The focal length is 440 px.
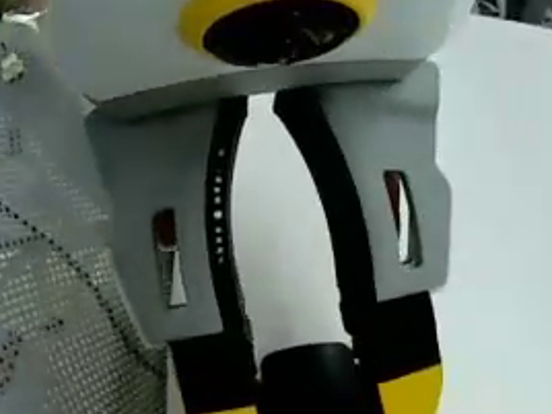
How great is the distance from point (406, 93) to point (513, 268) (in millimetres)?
147

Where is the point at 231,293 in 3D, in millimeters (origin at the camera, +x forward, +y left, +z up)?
(109, 11, -22)

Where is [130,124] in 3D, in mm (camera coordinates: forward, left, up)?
(100, 35, 22)

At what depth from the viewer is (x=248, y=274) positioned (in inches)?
8.51

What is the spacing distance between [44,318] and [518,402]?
0.767 ft

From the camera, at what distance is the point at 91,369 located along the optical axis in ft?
0.675

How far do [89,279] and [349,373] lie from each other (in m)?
0.164

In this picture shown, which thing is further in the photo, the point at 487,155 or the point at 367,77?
the point at 487,155

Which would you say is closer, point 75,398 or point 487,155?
point 75,398

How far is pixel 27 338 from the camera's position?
0.631ft

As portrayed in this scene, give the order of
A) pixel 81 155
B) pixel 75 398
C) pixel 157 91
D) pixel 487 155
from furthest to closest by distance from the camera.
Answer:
pixel 487 155, pixel 81 155, pixel 75 398, pixel 157 91

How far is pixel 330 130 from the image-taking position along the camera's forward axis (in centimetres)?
10.8

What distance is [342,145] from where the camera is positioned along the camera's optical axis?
107 millimetres

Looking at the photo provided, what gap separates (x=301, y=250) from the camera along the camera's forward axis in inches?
8.89

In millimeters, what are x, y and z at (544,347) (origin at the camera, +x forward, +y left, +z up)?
(163, -122, -58)

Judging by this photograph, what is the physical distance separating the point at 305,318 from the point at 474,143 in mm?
208

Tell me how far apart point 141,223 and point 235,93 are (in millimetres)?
38

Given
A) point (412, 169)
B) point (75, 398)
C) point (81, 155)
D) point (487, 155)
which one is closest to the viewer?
point (412, 169)

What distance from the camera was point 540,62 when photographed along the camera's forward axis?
504mm

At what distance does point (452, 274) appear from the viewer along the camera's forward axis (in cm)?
20.3

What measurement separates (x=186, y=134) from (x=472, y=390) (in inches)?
5.66

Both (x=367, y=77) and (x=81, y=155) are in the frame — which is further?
(x=81, y=155)

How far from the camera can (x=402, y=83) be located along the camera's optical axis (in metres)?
0.104
